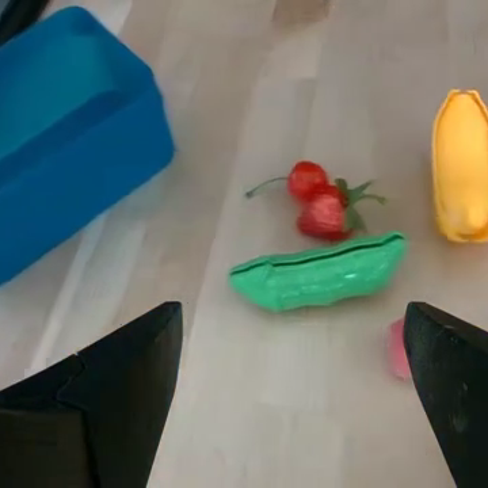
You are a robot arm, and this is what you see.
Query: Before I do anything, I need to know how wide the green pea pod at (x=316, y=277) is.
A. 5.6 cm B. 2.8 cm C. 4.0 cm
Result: B.
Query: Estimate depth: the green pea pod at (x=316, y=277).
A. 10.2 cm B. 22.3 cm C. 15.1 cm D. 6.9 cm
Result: B.
